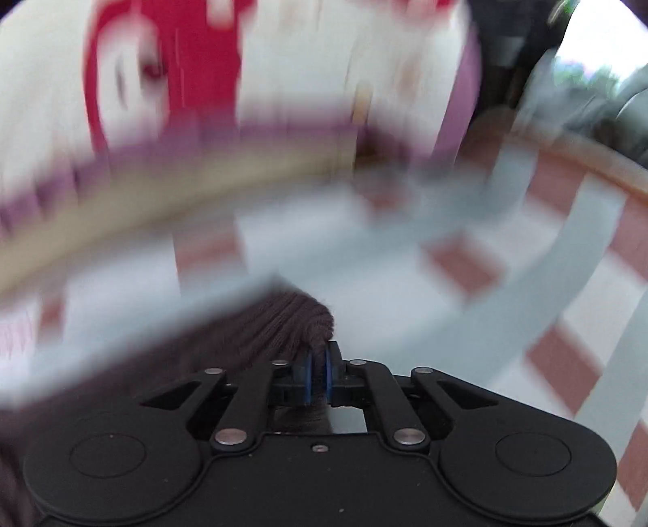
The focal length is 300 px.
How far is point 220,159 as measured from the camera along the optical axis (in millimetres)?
312

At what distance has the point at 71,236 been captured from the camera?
0.868ft

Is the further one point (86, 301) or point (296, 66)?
point (296, 66)

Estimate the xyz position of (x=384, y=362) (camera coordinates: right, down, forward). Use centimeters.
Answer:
(4.5, 5.3, 18.7)

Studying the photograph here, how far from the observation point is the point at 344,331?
20.5 centimetres

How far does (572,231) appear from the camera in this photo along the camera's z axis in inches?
10.43

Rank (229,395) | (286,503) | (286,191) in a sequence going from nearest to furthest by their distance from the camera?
1. (286,503)
2. (229,395)
3. (286,191)

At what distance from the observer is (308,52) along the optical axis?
259mm

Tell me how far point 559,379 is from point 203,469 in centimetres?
24.4

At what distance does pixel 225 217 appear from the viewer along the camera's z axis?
1.011 ft

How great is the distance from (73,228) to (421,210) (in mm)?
406

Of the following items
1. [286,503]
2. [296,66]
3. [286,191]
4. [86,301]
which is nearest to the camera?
[286,503]

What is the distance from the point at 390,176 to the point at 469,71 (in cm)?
18.4

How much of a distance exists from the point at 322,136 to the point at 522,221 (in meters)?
0.274

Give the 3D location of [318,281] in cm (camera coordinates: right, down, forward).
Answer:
(0.2, 0.1, 24.0)

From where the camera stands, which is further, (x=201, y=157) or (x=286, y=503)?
(x=201, y=157)

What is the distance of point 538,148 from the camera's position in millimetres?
290

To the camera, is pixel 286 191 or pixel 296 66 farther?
pixel 286 191

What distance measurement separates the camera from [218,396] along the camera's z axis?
7.9 centimetres

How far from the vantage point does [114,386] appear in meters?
0.148

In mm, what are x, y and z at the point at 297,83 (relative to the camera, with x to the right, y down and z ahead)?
(-19, -214, 279)

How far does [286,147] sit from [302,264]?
0.534ft

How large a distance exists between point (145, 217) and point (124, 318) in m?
0.149
